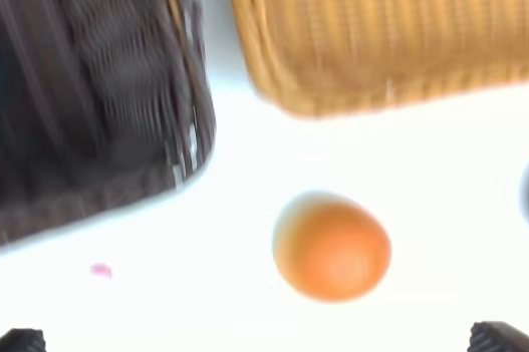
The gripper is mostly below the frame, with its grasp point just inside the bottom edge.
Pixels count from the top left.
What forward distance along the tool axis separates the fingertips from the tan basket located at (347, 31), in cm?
Close to 26.4 centimeters.
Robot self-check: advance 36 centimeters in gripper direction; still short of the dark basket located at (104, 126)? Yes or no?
No.
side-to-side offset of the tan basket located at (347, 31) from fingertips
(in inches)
That's 2.4 inches right.
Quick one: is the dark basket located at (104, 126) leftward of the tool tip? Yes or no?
Yes.
